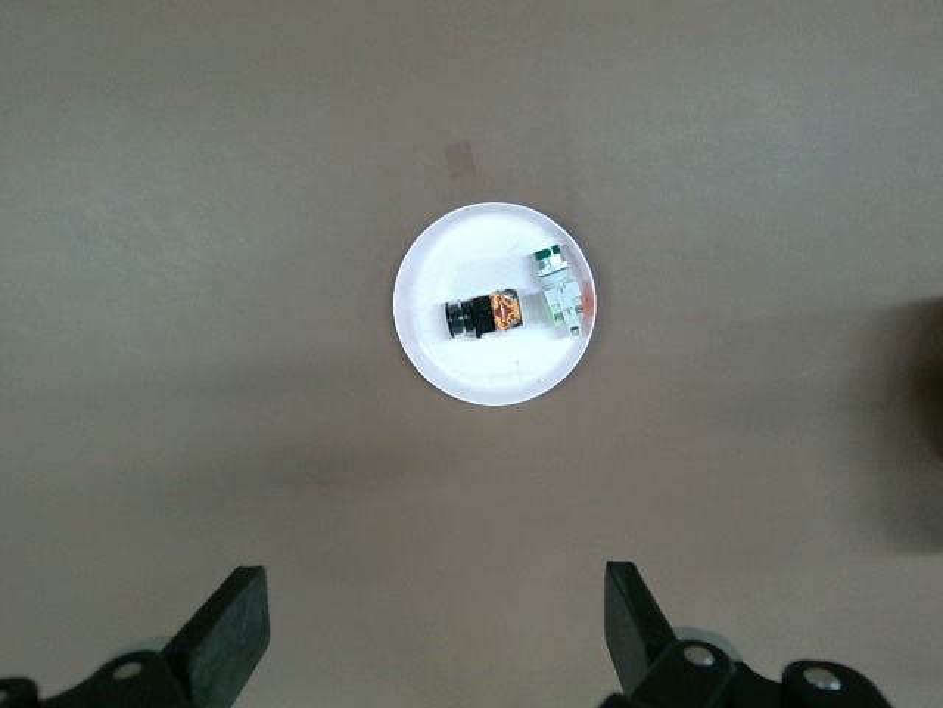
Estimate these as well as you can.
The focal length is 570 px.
Operator: Operator question: how far should I jog the arm left/right and up/down to center on the plate at [476, 251]? Report lengths in centimetres. Number only. Use signs: + is right and up.
Robot: +1.0, +13.0
Operator: How far forward until the jaws are level with the plate at [476, 251]? Report lengths in centimetres. Number only.
Robot: 37.8
